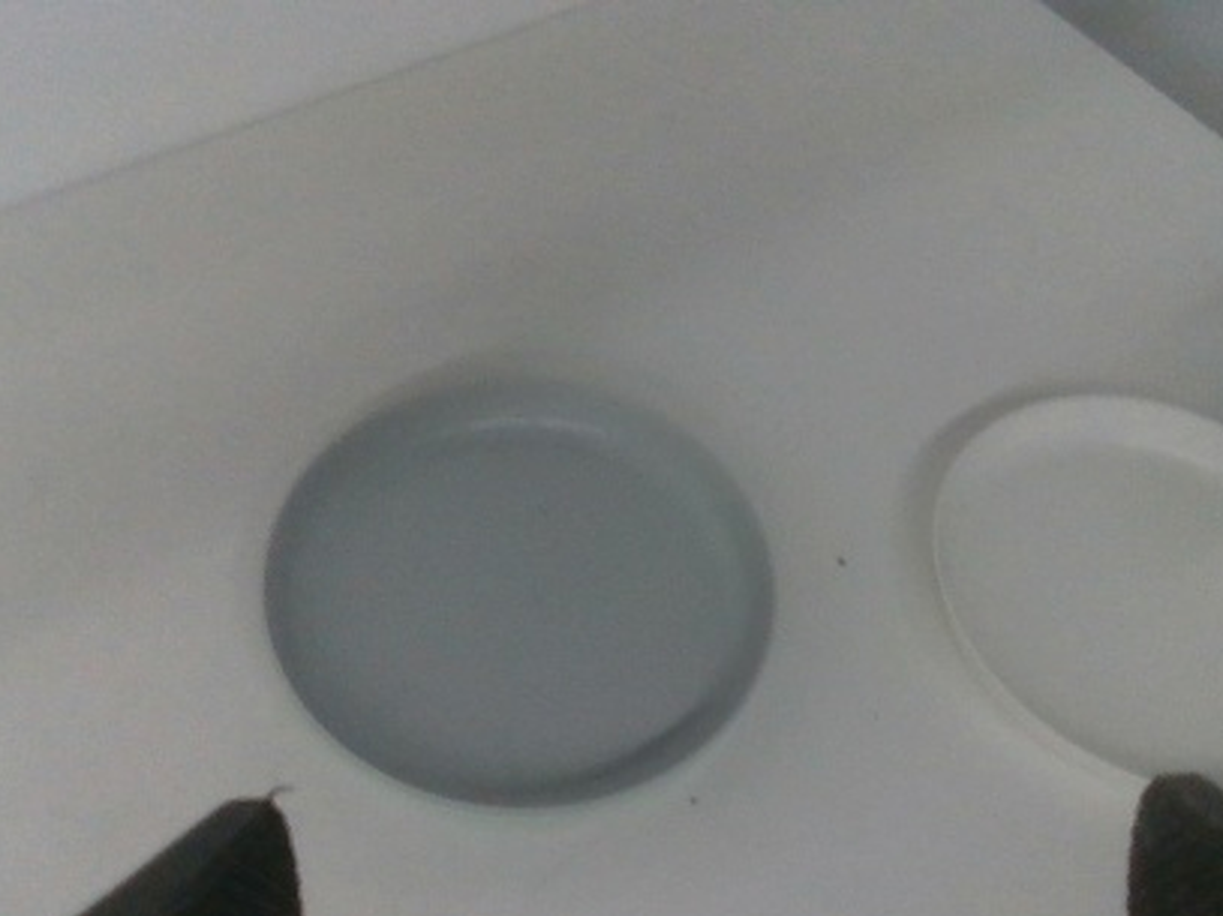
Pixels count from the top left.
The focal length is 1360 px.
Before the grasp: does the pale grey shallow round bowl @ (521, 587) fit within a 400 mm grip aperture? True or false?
true
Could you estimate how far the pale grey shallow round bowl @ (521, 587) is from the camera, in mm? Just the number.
533
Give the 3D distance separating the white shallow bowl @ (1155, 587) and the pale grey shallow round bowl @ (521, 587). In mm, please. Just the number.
265
